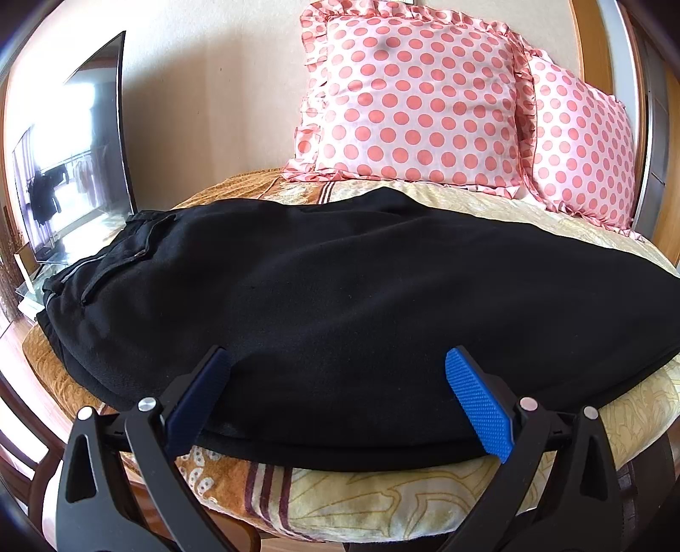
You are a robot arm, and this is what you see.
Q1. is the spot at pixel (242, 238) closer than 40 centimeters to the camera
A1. yes

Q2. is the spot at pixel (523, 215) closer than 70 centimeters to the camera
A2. yes

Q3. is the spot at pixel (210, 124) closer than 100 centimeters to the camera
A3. yes

